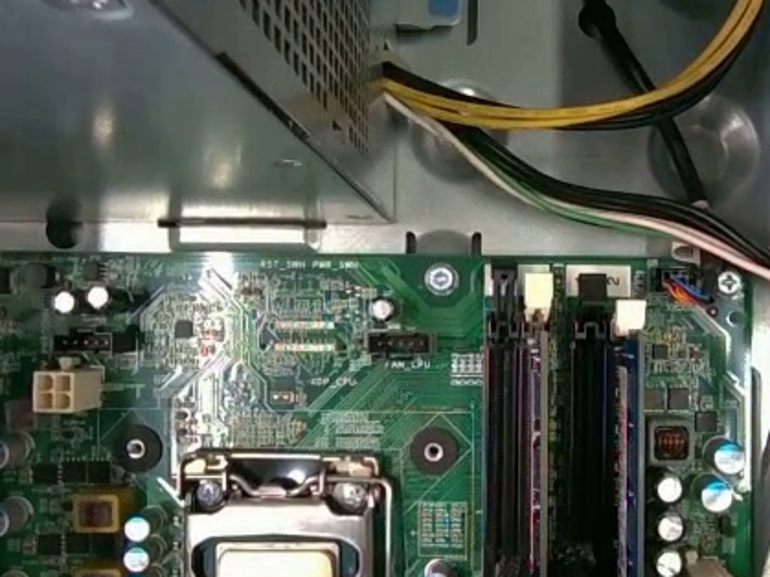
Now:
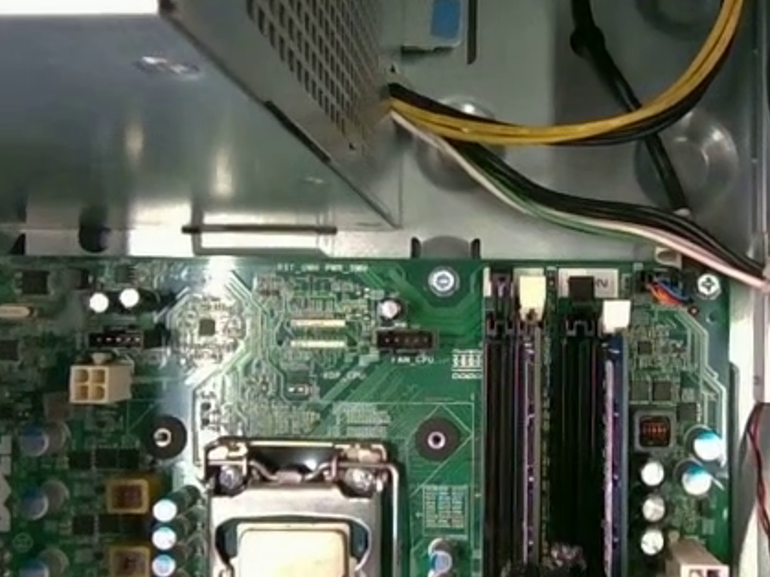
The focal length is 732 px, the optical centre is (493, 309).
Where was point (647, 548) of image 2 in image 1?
[664, 571]
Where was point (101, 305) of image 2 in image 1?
[67, 305]
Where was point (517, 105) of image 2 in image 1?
[521, 88]
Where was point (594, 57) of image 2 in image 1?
[604, 38]
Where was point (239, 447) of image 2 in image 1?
[219, 460]
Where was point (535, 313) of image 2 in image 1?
[541, 314]
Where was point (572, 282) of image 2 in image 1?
[582, 279]
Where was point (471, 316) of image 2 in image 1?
[471, 317]
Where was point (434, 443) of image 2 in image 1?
[431, 455]
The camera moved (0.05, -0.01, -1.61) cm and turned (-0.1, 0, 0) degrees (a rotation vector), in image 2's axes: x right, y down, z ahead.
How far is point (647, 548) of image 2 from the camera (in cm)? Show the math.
Same point in image 1: (664, 571)
Lens distortion: small
Without the rotation = (664, 571) rotated by (0.1, 0, 0) degrees = (664, 570)
Shift in y = 570 - 548 = 22 px
Pixels from centre = 570 - 309 = 261 px
Depth = (focal length * move down - pixels from centre * move ahead) / shift = (732 * (-0.01) - 261 * (-1.61)) / 22 = (-7.32 - (-420.21)) / 22 = 412.89 / 22 = 18.8 cm
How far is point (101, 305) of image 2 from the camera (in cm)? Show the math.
Same point in image 1: (67, 305)
Lens distortion: small
Without the rotation = (67, 305) rotated by (0.1, 0, 0) degrees = (67, 304)
Shift in x = 67 - 101 = -34 px
Pixels from centre = 67 - 493 = -426 px
Depth = (focal length * move right - pixels from centre * move ahead) / shift = (732 * 0.05 - (-426) * (-1.61)) / (-34) = (36.6 - 685.86) / (-34) = -649.26 / (-34) = 19.1 cm
